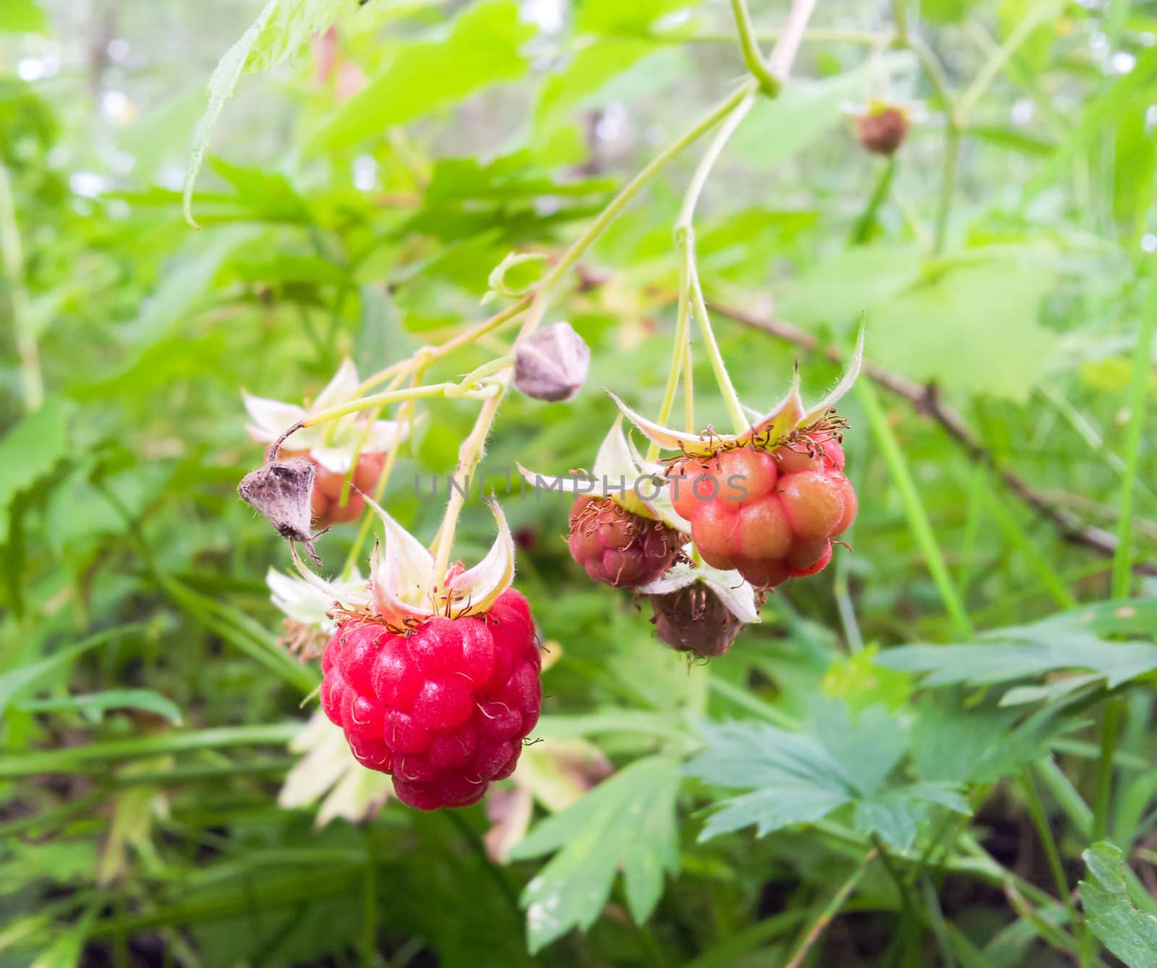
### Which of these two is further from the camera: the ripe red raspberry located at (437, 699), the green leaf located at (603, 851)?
green leaf

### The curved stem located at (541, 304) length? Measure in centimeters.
4.6

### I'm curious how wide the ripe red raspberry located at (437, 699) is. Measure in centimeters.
1.6

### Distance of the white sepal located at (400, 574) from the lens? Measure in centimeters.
9.1

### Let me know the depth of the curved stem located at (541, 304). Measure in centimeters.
9.4

